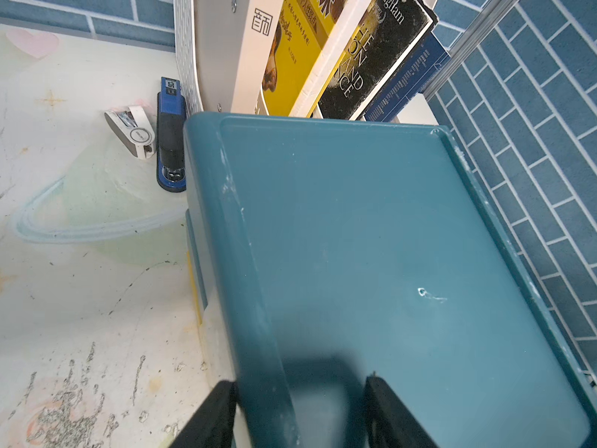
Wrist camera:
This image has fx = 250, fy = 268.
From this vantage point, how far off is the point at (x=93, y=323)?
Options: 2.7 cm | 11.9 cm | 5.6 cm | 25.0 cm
25.0 cm
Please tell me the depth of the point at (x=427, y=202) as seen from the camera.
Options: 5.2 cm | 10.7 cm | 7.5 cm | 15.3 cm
15.3 cm
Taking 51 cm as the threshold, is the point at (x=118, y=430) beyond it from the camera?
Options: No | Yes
No
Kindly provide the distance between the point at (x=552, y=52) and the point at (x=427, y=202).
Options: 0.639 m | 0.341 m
0.639 m
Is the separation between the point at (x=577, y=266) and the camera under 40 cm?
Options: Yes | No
No
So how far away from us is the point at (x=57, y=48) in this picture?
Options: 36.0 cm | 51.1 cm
36.0 cm
